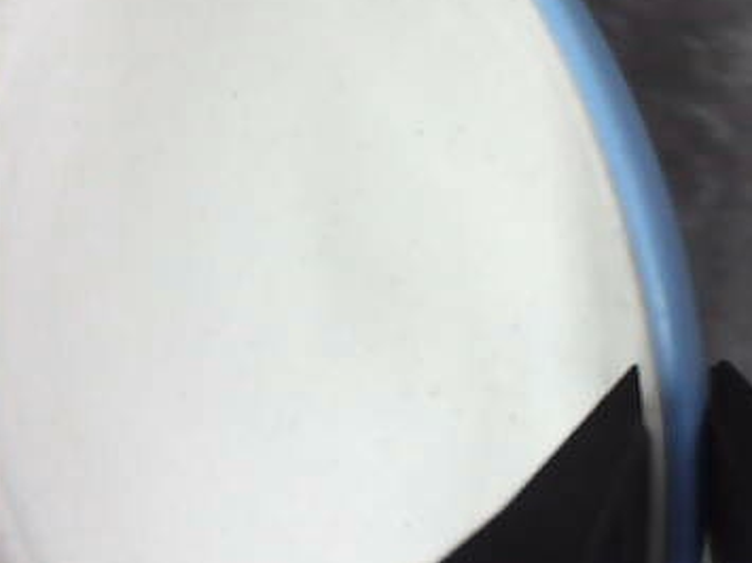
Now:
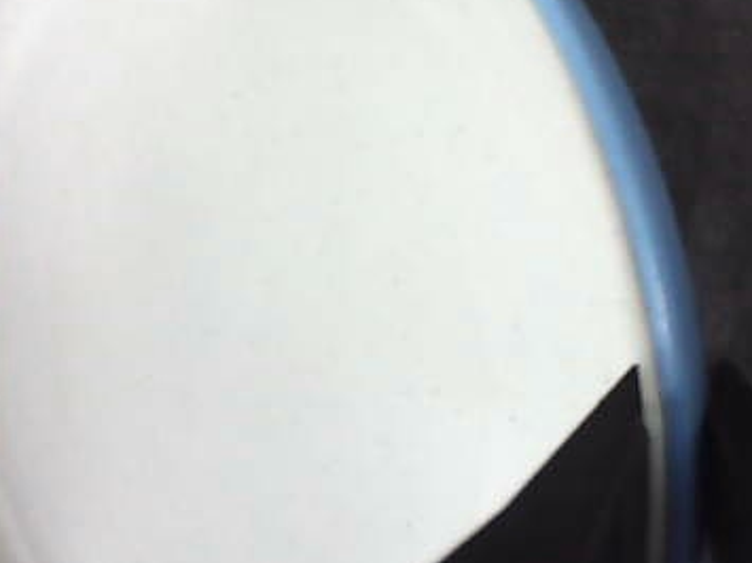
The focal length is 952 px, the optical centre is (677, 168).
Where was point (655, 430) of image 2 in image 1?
on the gripper
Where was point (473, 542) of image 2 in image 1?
on the gripper
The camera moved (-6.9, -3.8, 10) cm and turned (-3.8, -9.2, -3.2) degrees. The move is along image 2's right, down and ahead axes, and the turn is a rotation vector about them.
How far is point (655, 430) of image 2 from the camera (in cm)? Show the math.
Match in image 1: it moves with the camera, so can't triangulate
Depth ≈ 10.2 cm
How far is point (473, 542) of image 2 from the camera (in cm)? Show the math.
Match in image 1: it moves with the camera, so can't triangulate
Depth ≈ 8.1 cm
